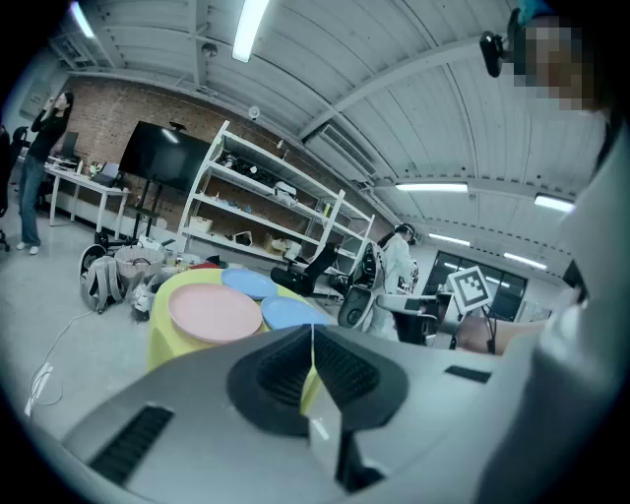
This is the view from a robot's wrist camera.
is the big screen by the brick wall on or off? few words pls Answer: looks off, screen is dark
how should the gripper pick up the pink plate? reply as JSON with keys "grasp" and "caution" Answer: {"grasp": "pinch the rim at a free edge, one jaw above and one below", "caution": "keep it level and avoid bumping the neighbouring plates"}
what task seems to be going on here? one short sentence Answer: Looks like someone is using a gripper to handle plates on a small table.
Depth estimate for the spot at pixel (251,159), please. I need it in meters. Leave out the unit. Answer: 1.99
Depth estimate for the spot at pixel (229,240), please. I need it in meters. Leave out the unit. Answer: 1.80
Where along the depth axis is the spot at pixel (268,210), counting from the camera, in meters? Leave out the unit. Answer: 2.47
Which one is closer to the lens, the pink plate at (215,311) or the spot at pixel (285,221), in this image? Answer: pink plate at (215,311)
